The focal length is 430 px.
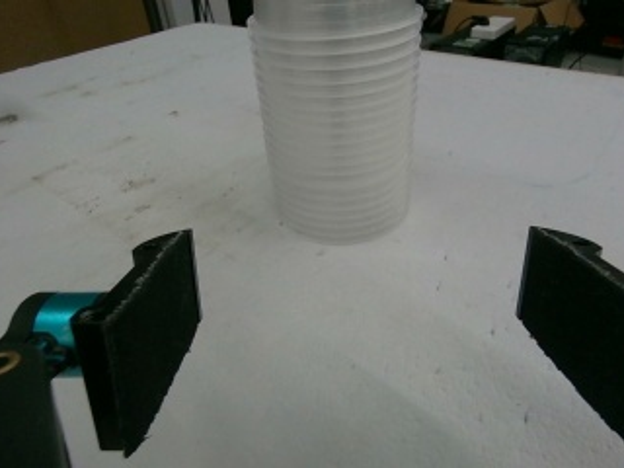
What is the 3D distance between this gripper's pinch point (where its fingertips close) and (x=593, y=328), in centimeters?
5.6

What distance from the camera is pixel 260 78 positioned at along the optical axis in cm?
18.3

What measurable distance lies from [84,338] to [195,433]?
8.3 cm

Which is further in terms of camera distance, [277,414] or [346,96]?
[346,96]

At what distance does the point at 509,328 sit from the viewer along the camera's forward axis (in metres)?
0.157

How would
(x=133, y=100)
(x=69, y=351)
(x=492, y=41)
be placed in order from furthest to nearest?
1. (x=492, y=41)
2. (x=133, y=100)
3. (x=69, y=351)

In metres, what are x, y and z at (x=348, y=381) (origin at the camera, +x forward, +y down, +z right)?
(0.145, 0.051, 0.012)

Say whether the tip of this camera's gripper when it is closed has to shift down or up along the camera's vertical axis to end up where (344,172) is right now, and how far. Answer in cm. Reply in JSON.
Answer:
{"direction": "up", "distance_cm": 3.3}

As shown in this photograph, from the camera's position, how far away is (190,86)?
1.331ft

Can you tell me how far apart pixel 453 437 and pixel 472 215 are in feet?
0.393

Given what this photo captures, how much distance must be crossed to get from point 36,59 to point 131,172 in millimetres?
1794

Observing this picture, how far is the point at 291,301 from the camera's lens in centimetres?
17.6

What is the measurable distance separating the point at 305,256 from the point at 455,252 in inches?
2.72

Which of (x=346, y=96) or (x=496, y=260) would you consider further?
(x=496, y=260)

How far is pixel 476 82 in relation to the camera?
360 millimetres

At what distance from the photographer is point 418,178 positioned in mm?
246

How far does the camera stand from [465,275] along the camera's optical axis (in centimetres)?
18.2

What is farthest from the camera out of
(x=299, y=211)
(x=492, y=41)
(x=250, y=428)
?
(x=492, y=41)

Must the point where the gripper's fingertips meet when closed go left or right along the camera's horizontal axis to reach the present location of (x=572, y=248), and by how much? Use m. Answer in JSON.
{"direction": "right", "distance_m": 0.042}

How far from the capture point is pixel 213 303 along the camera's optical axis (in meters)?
0.178

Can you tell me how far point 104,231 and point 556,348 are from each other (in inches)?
8.35

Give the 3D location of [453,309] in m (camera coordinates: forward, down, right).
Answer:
(0.168, 0.030, 0.056)

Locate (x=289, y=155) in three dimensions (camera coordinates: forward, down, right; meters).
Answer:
(0.187, -0.035, -0.010)

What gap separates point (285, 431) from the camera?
0.132m

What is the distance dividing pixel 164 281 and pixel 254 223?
0.452 feet

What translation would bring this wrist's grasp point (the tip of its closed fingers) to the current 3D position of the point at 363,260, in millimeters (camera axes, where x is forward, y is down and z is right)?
(81, 6, 14)
